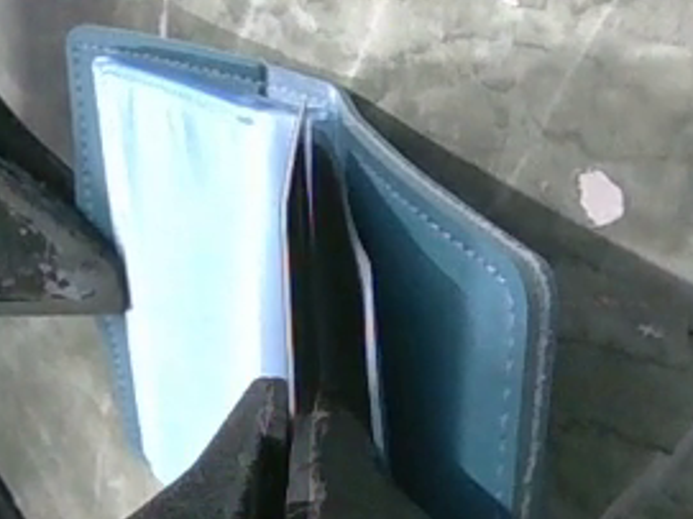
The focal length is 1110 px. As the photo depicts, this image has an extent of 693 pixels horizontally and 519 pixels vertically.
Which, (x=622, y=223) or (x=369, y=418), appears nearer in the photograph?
(x=622, y=223)

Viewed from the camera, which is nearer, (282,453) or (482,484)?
(282,453)

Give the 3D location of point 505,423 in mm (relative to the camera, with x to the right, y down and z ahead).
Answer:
(20, 21, 139)

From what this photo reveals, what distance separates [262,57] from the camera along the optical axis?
7.65 inches

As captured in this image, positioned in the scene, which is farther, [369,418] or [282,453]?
[369,418]

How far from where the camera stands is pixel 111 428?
302 millimetres

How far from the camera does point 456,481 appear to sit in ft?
0.49

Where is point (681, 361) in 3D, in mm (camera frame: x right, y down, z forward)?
(39, 12, 130)

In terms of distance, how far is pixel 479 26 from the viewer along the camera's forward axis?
5.78 inches

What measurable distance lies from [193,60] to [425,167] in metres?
0.06

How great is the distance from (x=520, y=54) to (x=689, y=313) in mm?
39

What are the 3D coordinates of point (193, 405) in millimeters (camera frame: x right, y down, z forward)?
(-31, 29, 221)

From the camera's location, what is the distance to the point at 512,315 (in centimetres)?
13.4

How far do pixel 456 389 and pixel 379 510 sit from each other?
0.168 feet

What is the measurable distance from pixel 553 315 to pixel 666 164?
0.02 meters

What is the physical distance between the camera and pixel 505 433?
0.14 metres

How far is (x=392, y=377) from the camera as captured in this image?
6.40 inches

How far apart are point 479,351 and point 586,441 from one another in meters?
0.02

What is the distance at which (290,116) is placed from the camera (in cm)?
17.0

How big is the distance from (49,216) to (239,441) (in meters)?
0.12

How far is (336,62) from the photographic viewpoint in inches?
6.92
